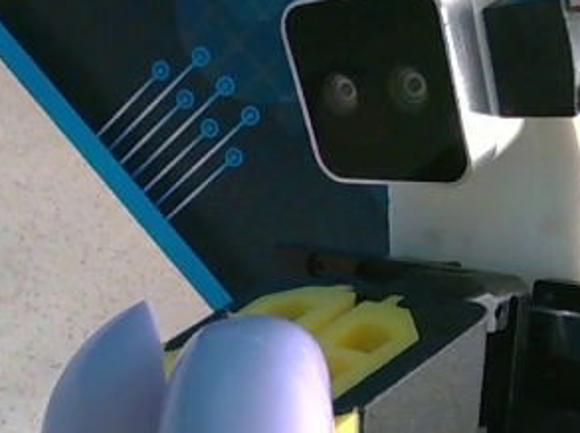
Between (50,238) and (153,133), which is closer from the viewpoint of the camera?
(50,238)

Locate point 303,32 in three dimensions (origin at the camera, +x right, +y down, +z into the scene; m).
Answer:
(0.003, -0.039, 0.167)

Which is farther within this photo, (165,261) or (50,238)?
(165,261)

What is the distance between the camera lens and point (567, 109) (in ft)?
0.498

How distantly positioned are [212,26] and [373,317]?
2.051 feet

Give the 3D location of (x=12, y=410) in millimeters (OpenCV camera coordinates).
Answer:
(-163, 114, 437)

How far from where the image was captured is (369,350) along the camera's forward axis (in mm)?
142

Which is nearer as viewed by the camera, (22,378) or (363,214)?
(22,378)

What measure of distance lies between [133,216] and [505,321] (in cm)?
58.9

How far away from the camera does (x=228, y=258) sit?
2.519ft

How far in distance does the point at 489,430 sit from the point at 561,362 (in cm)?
2.0

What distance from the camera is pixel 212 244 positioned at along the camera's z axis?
0.770m

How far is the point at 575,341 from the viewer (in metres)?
0.153

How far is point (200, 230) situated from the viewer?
770mm

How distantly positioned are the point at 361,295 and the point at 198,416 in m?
0.081

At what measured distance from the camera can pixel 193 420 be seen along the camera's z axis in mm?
80

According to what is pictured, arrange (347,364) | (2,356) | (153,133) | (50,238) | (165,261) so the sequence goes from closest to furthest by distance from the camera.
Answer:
(347,364) → (2,356) → (50,238) → (165,261) → (153,133)

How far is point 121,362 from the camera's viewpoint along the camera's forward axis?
4.31 inches

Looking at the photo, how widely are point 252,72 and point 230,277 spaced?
7.93 inches

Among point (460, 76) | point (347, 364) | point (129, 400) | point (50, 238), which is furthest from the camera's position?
point (50, 238)

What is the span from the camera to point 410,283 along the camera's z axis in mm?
156

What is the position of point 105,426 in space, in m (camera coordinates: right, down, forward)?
(-0.027, 0.030, 0.108)

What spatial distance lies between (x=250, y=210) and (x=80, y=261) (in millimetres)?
208
